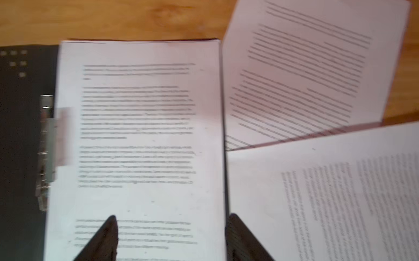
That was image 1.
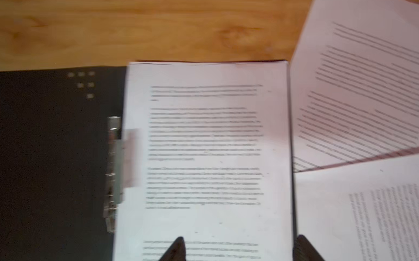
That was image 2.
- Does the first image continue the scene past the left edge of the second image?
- No
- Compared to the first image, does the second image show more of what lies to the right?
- No
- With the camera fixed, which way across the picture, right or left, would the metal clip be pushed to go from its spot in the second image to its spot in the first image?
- Left
